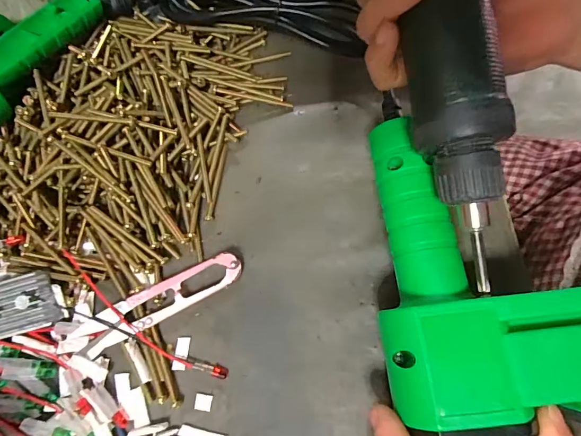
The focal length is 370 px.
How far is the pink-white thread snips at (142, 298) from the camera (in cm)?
22.0
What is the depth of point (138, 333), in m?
0.213
